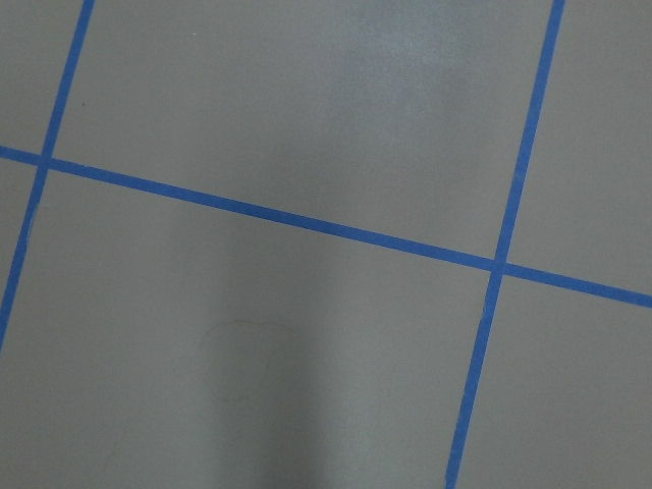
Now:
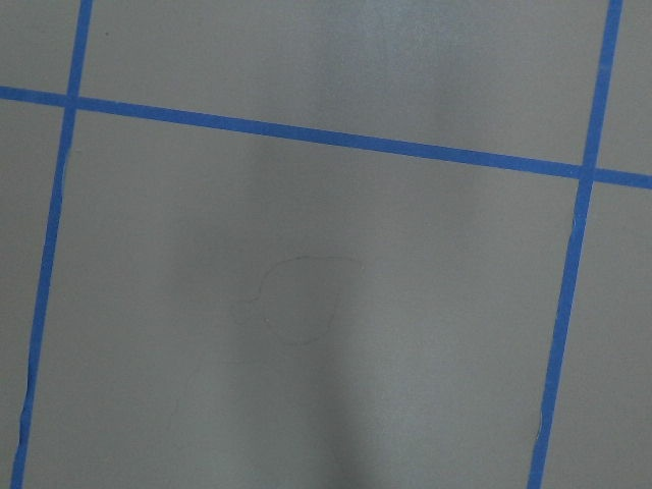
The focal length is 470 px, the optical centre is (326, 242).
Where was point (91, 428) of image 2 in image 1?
[33, 464]
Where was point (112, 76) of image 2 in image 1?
[84, 142]
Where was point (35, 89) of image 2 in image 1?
[11, 146]
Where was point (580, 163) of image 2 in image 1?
[493, 257]
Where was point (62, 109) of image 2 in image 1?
[35, 168]
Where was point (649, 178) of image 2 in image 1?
[551, 276]
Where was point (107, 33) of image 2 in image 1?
[83, 103]
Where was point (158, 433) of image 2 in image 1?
[96, 473]
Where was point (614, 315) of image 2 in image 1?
[515, 394]
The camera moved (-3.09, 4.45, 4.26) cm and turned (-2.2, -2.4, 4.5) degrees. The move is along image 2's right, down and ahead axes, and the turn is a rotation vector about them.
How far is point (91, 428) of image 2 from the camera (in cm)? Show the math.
In image 1: (33, 464)
Lens distortion: small
Without the rotation = (33, 464) rotated by (2.2, 2.4, -4.5) degrees = (81, 458)
Shift in y = 458 − 428 = 30 px
Pixels from centre = 458 − 242 = 216 px
Depth = (focal length × move down − pixels from centre × move ahead) / shift = (470 × 4.45 − 216 × 4.26) / 30 = (2091.5 − 920.16) / 30 = 1171.34 / 30 = 39.0 cm
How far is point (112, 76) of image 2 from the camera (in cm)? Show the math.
In image 1: (84, 142)
Lens distortion: small
Without the rotation = (84, 142) rotated by (2.2, 2.4, -4.5) degrees = (99, 144)
Shift in y = 144 − 76 = 68 px
Pixels from centre = 144 − 242 = -98 px
Depth = (focal length × move down − pixels from centre × move ahead) / shift = (470 × 4.45 − (-98) × 4.26) / 68 = (2091.5 − (-417.48)) / 68 = 2508.98 / 68 = 36.9 cm
